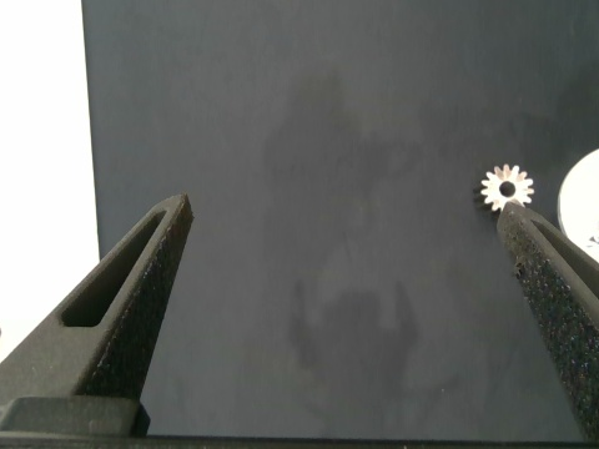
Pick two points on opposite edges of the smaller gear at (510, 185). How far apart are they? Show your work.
Actual size ≈ 5.0 cm
Edge pixels: (480, 192), (531, 181)
Apparent size = √((531 − 480)² + (192 − 181)²) = 52 px
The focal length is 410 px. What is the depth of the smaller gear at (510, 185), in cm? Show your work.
Distance = focal length × actual size ÷ apparent size = 410 × 5.0 ÷ 52 = 39.4 cm
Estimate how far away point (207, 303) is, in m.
0.450
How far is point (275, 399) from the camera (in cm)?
43.0
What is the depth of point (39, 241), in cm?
47.9
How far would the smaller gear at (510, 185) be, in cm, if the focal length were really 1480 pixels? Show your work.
Distance = focal length × actual size ÷ apparent size = 1480 × 5.0 ÷ 52 = 142.3 cm
